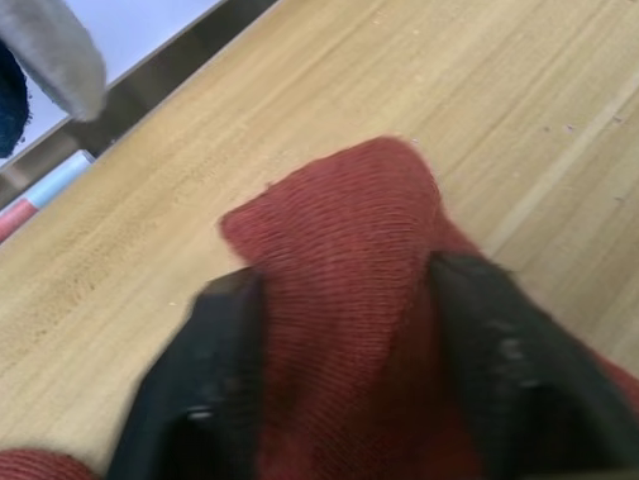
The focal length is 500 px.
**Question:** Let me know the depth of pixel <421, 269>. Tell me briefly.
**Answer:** 10 cm or so.

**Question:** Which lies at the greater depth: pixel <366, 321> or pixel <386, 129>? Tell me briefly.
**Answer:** Pixel <386, 129> is more distant.

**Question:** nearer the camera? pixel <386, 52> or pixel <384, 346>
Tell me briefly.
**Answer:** I'd say pixel <384, 346>.

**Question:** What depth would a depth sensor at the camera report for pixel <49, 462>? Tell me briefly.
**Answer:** Roughly 11 cm.

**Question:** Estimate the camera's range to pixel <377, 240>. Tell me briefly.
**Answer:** 10 cm or so.

